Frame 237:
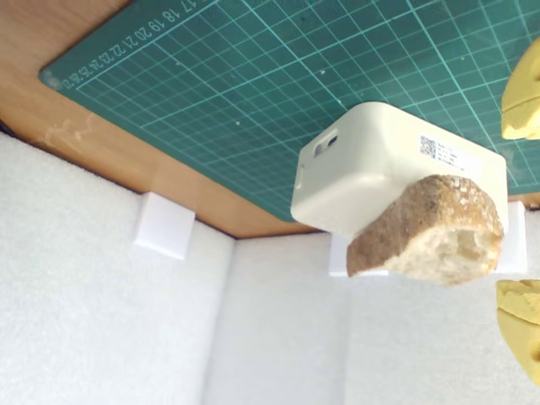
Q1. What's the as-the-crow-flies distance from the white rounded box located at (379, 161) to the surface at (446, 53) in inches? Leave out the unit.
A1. 2.8

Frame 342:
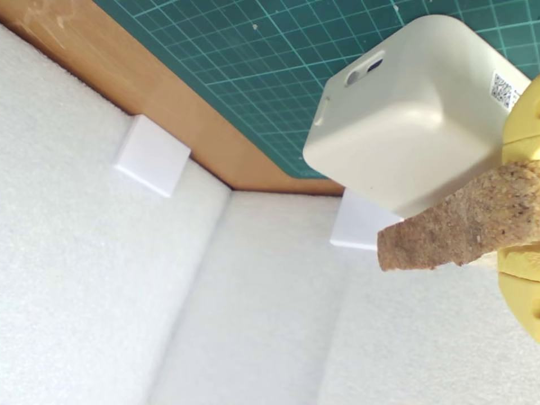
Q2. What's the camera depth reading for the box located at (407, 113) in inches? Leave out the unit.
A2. 8.0

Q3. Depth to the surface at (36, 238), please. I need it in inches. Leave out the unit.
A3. 15.9

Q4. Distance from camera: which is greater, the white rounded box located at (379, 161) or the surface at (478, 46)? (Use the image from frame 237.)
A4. white rounded box located at (379, 161)

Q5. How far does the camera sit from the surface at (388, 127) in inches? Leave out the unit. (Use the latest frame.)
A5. 8.5

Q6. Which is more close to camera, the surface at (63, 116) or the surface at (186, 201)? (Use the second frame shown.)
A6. surface at (63, 116)

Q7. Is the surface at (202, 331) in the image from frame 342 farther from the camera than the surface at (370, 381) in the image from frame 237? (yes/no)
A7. Yes

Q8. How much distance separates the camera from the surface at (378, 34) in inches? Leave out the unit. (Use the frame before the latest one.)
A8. 9.3

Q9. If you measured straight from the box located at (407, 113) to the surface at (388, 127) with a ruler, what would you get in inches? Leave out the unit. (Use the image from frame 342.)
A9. 0.5

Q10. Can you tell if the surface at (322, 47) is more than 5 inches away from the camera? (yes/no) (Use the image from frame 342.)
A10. Yes

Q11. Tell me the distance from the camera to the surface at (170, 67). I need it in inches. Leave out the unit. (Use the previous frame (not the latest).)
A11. 11.7

